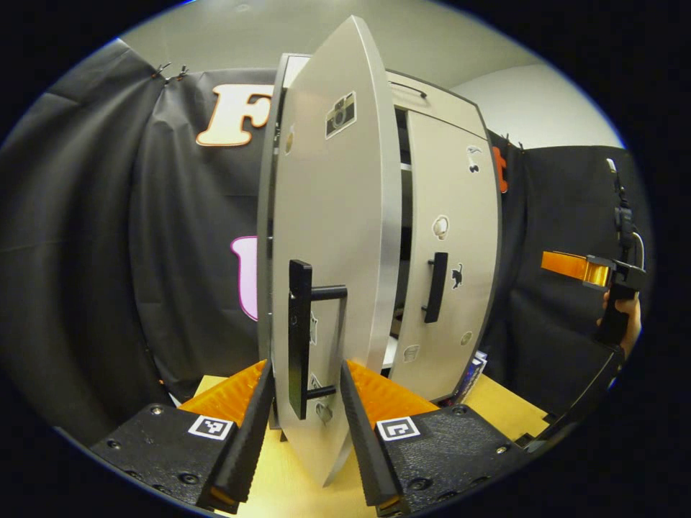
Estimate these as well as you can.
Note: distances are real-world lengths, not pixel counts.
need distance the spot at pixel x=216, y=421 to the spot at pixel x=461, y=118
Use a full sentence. Between the spot at pixel x=216, y=421 and the spot at pixel x=461, y=118, the distance is 67.3 centimeters.
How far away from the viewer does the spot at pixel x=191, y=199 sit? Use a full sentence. The depth of the spot at pixel x=191, y=199 is 53.1 centimeters.
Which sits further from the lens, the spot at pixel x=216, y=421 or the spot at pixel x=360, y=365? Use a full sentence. Of the spot at pixel x=360, y=365 and the spot at pixel x=216, y=421, the one with the larger depth is the spot at pixel x=360, y=365.
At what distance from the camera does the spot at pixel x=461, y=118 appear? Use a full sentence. The photo places the spot at pixel x=461, y=118 at a depth of 41.1 centimeters.
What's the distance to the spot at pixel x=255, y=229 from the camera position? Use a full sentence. The z-distance from the camera to the spot at pixel x=255, y=229 is 61.8 centimeters.
